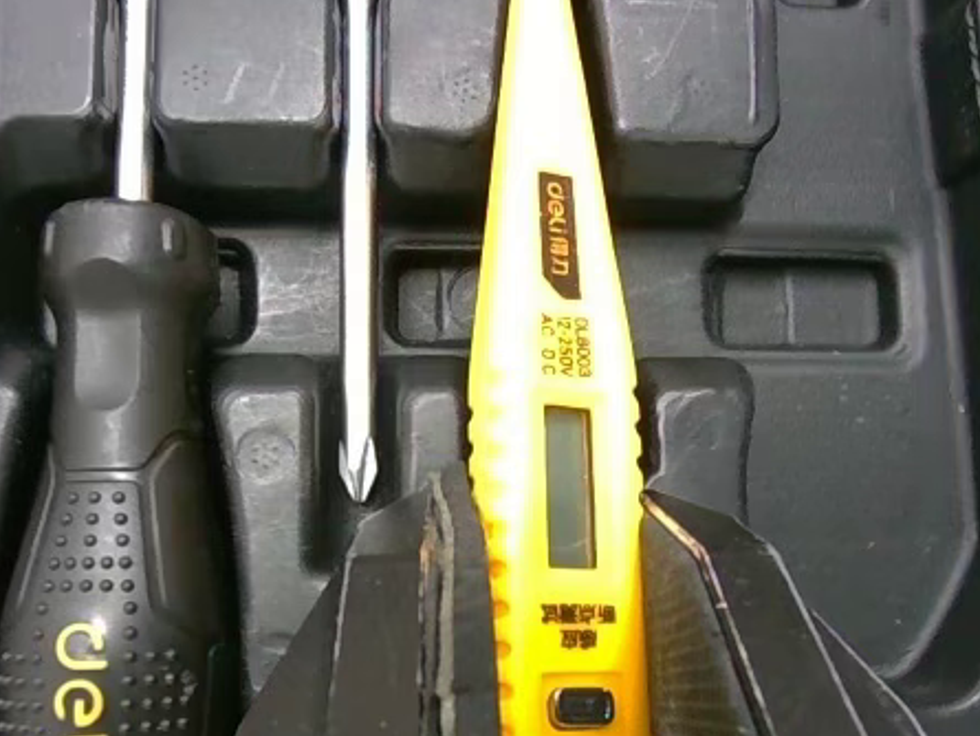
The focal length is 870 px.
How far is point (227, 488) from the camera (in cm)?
10.6
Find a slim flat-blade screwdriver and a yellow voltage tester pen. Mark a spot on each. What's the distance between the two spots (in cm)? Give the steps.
Slim flat-blade screwdriver: pixel (364, 408), depth ≈ 10.9 cm
Yellow voltage tester pen: pixel (556, 446), depth ≈ 9.2 cm
Offset in the image plane ≈ 2.3 cm
Depth offset = 10.9 - 9.2 = 1.7 cm
Distance = sqrt(offset in the image plane^2 + depth offset^2) = sqrt(2.3^2 + 1.7^2) = 2.9 cm
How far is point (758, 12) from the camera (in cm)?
10.9
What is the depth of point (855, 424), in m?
0.123
